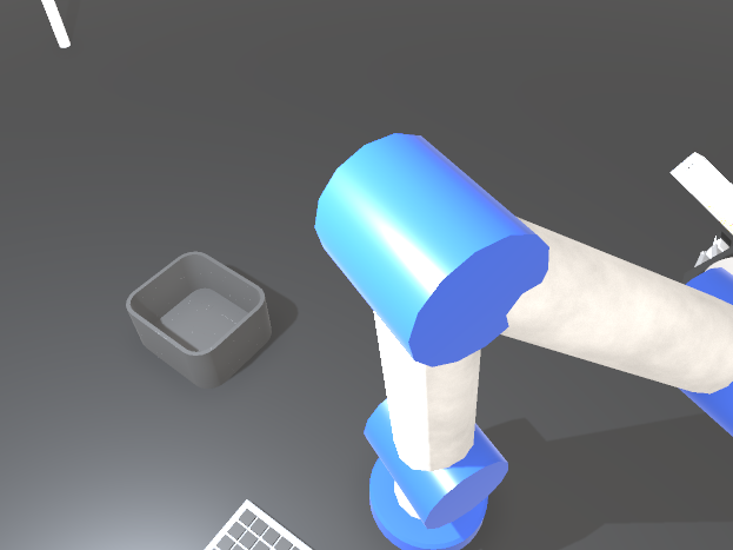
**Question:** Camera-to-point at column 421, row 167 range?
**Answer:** 0.393 m

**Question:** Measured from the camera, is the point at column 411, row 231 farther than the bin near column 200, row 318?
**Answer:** no

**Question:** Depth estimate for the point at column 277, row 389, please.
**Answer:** 0.880 m

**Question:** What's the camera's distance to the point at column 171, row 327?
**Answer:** 0.952 m

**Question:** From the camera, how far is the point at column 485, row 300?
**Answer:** 0.385 m

